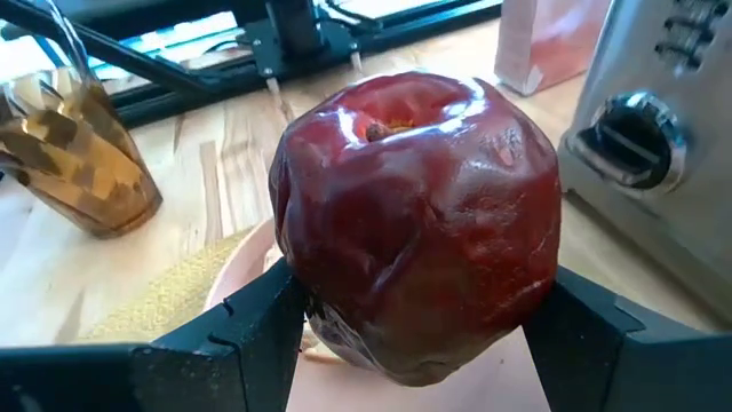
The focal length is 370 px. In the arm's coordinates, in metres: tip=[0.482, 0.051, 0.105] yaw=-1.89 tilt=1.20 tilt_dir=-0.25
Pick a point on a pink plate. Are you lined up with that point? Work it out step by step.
Pink plate: at (494, 385)
Where the gripper would land, going straight down: (408, 270)
Gap right in the image ≈ 0.030 m
Gap up in the image ≈ 0.004 m
Image right, in the arm's axes = (cos(yaw), sin(yaw)) = (cos(-1.89), sin(-1.89)) = (-0.314, -0.949)
Image up, in the arm's axes = (-sin(yaw), cos(yaw)) = (0.949, -0.314)
Move = gap right × image right + gap up × image up = 0.030 × (-0.314, -0.949) + 0.004 × (0.949, -0.314) = (-0.006, -0.030) m
Goal = tip + move = (0.482, 0.051) + (-0.006, -0.030) = (0.476, 0.021) m
Length of the move = √((-0.006)² + (-0.030)²) = 0.031 m
Lined up (within 0.02 m)? 0.031 ≥ 0.02, so no
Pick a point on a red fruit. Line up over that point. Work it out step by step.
Red fruit: at (415, 176)
Where the gripper would land, going straight down: (408, 270)
Gap right in the image ≈ 0.005 m
Gap up in the image ≈ -0.018 m (measured parallel to the ground, though from here the point appears above the landing spot)
Image right, in the arm's axes = (cos(yaw), sin(yaw)) = (cos(-1.89), sin(-1.89)) = (-0.314, -0.949)
Image up, in the arm's axes = (-sin(yaw), cos(yaw)) = (0.949, -0.314)
Move = gap right × image right + gap up × image up = 0.005 × (-0.314, -0.949) + (-0.018) × (0.949, -0.314) = (-0.019, 0.001) m
Goal = tip + move = (0.482, 0.051) + (-0.019, 0.001) = (0.463, 0.052) m
Length of the move = √((-0.019)² + 0.001²) = 0.019 m
Lined up already (within 0.02 m)? 0.019 < 0.02, so yes
